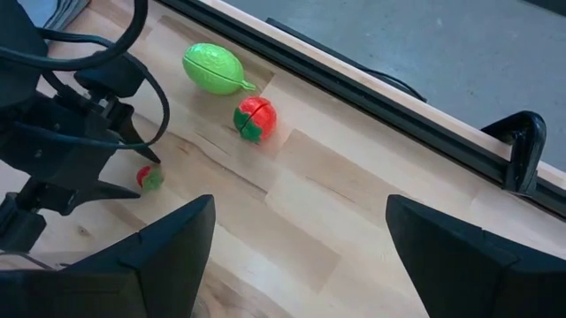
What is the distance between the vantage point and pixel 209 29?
0.354 meters

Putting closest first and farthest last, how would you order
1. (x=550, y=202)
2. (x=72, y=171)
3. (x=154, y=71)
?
1. (x=72, y=171)
2. (x=550, y=202)
3. (x=154, y=71)

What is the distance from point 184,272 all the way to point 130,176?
28.8 cm

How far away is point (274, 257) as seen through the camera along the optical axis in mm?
291

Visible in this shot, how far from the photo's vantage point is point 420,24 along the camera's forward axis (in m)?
1.219

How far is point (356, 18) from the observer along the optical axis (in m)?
1.256

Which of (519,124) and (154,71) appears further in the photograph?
(154,71)

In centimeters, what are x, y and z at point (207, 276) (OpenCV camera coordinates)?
(-7.6, 12.2, 29.5)

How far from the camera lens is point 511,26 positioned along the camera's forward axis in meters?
1.179

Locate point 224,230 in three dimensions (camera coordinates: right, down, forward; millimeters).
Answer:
(-60, 77, 302)

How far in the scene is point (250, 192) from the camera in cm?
30.8

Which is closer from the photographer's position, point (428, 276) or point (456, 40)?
point (428, 276)

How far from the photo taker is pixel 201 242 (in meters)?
0.089

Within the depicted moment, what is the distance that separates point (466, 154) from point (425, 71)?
1037mm

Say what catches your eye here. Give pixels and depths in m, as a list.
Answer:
- green fruit (215, 68): 0.297 m
- red fruit (255, 118): 0.281 m

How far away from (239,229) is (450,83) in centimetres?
117.1

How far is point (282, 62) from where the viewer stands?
323 mm

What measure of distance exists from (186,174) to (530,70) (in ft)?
4.616
